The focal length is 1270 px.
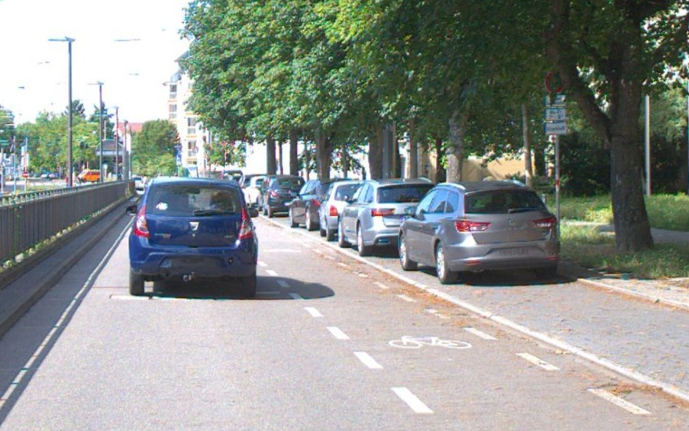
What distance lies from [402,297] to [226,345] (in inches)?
221

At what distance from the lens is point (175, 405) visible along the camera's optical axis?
869 cm

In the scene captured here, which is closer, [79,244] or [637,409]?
[637,409]

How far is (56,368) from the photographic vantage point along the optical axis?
10.2 m

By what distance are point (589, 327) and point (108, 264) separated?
10.5 meters

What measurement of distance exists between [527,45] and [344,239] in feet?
29.4

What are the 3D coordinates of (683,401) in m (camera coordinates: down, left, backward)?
(1.26, -2.41, -9.28)

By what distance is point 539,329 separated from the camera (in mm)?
13485

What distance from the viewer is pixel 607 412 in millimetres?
8785

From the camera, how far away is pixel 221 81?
65.5 m

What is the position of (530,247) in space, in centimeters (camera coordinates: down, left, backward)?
(44, -266, -1852)

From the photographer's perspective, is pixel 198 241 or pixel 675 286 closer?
pixel 198 241

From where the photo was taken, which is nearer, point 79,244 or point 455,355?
point 455,355

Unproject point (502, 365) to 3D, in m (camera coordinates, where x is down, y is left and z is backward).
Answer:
(1.20, -1.31, -10.78)

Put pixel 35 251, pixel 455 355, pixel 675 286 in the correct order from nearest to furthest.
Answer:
pixel 455 355
pixel 675 286
pixel 35 251

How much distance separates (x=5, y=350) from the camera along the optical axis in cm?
1111

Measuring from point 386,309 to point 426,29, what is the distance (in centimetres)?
653

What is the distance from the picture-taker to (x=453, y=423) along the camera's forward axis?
27.1ft

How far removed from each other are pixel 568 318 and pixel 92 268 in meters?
9.03

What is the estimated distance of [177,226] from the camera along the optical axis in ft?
51.6

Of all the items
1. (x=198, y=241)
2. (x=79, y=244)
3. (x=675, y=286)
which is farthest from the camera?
(x=79, y=244)

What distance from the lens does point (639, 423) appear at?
8368 mm

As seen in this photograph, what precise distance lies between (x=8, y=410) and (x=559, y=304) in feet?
28.5
